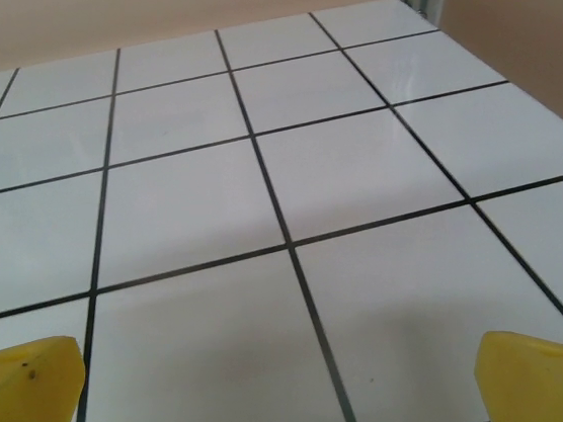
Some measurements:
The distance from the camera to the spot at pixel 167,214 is twenty-three centimetres.
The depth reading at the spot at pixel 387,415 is fifteen centimetres.
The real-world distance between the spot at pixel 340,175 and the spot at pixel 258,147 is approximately six centimetres.
